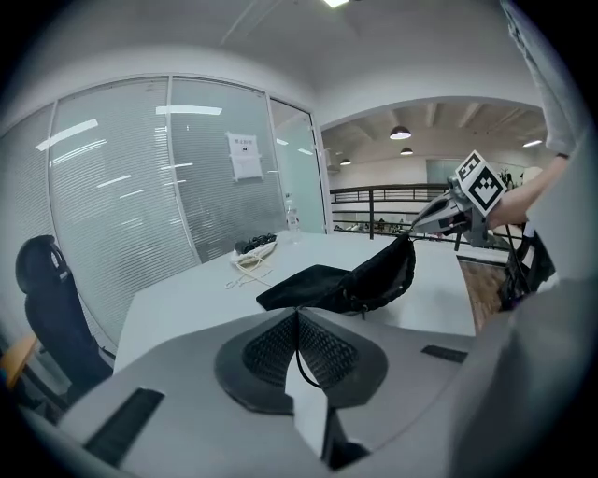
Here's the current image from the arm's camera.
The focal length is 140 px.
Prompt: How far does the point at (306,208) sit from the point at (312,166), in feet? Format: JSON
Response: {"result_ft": 2.3}

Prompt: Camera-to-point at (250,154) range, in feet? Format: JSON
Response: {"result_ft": 4.2}

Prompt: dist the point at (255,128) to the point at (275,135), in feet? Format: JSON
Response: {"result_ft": 0.9}

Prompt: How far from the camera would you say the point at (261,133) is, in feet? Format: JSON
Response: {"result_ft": 4.4}

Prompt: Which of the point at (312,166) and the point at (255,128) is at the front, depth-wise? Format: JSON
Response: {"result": "point at (255,128)"}

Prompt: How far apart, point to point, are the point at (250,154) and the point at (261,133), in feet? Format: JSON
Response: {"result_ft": 1.0}

